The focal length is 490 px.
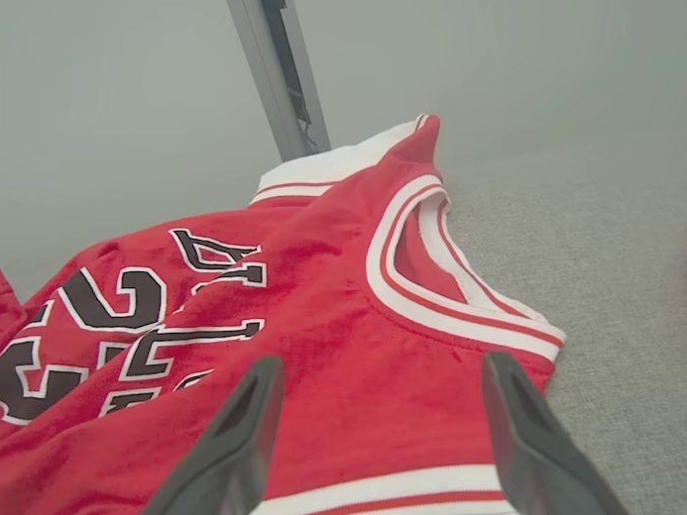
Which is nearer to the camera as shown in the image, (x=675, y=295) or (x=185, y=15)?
(x=675, y=295)

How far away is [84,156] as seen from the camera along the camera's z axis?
67.5cm

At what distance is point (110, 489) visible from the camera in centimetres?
17.4

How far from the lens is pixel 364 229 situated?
0.953 feet

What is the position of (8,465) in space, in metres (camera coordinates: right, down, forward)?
(-0.129, 0.080, 0.184)

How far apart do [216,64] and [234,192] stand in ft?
0.514

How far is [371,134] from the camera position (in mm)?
654

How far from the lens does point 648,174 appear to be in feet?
1.004

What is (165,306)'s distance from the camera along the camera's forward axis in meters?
0.256

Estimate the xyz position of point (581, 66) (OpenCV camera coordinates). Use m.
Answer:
(0.281, -0.225, 0.589)

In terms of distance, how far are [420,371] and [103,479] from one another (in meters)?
0.128

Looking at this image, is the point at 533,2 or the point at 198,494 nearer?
the point at 198,494

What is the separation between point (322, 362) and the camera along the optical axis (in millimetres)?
216

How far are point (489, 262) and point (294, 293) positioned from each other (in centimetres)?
10.6

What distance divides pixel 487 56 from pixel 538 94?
0.079 metres

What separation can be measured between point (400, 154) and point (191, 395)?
0.655 ft

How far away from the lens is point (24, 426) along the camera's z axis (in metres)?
0.212

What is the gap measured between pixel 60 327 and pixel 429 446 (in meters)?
0.185

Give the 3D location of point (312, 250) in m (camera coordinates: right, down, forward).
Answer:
(-0.017, -0.004, 0.276)

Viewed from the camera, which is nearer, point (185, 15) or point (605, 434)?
point (605, 434)

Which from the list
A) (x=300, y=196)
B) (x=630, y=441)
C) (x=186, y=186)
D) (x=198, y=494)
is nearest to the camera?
(x=198, y=494)

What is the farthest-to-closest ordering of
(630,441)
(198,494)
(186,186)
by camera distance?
(186,186) > (630,441) > (198,494)

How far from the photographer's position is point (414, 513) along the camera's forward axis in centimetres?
15.4
